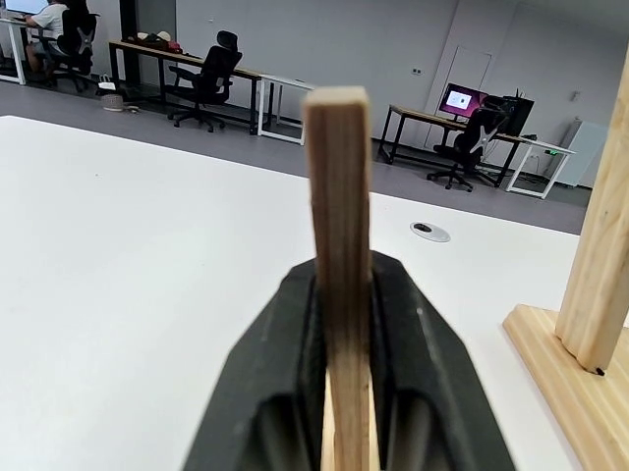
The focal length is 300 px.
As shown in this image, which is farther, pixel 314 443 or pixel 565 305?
pixel 565 305

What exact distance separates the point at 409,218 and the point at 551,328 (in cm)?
27.4

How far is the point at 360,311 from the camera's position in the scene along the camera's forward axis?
0.072 metres

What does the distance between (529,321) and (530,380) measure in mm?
48

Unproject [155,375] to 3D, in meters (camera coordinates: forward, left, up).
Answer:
(0.180, 0.105, -0.075)

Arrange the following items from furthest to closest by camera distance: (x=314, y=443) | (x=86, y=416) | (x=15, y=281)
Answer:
1. (x=15, y=281)
2. (x=86, y=416)
3. (x=314, y=443)

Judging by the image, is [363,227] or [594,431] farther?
[594,431]

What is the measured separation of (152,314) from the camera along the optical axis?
0.715ft

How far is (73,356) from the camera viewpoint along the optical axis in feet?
0.583

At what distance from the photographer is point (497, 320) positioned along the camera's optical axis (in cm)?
30.3

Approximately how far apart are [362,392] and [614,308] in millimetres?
199

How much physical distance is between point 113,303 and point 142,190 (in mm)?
214

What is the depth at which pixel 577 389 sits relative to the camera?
7.90 inches

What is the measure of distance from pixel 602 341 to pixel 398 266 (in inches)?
8.26

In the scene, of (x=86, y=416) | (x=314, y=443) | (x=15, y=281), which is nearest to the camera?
(x=314, y=443)

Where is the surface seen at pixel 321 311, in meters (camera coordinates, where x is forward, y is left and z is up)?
(0.071, 0.002, -0.015)

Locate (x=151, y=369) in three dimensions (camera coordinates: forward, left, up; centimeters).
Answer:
(18.2, 10.9, -7.3)

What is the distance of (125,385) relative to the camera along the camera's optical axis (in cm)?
17.0

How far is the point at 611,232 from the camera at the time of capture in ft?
0.599

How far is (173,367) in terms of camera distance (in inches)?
7.32

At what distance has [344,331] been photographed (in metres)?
0.074

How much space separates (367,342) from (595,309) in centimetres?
20.4

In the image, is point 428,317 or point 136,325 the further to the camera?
point 136,325
